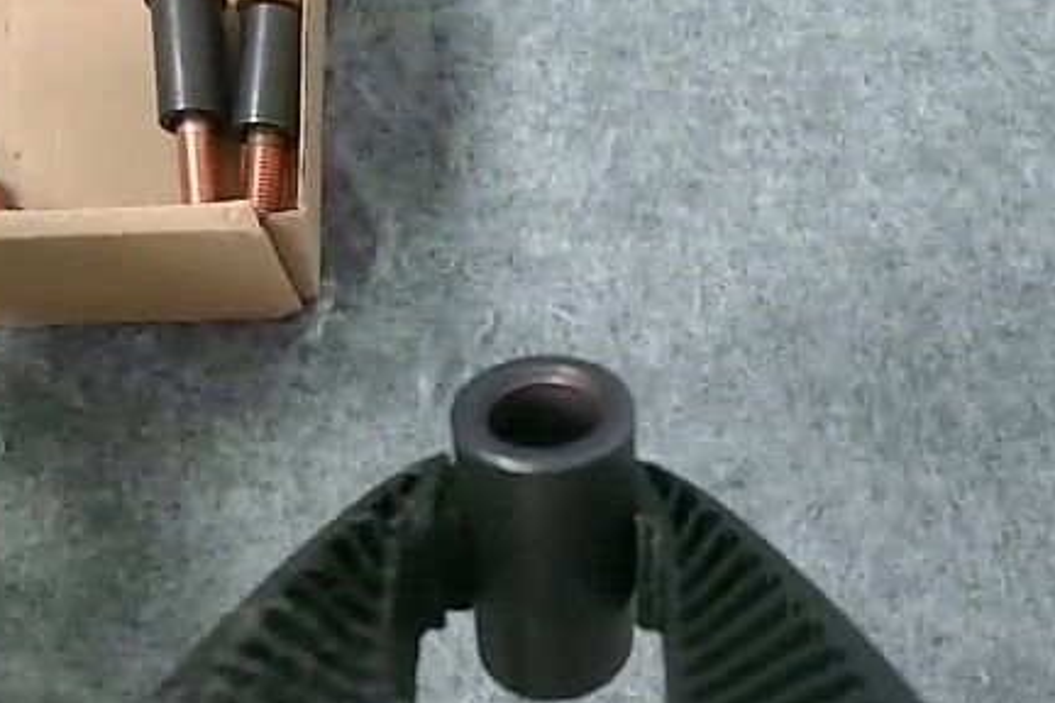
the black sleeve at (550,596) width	18mm
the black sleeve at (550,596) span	42mm
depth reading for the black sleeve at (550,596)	123mm
